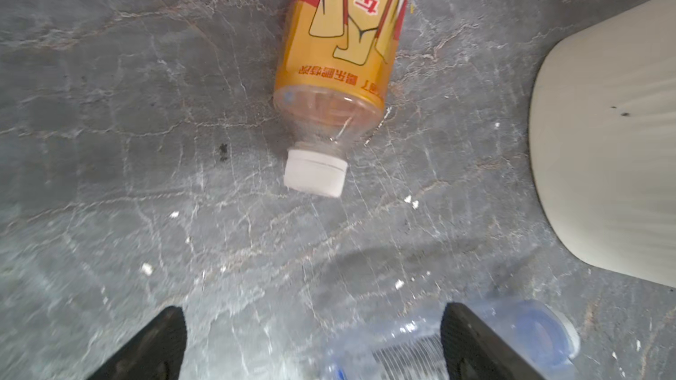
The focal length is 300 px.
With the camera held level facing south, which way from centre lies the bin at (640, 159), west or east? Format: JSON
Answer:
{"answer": "west"}
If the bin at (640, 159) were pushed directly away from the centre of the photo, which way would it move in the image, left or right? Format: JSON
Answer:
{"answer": "right"}
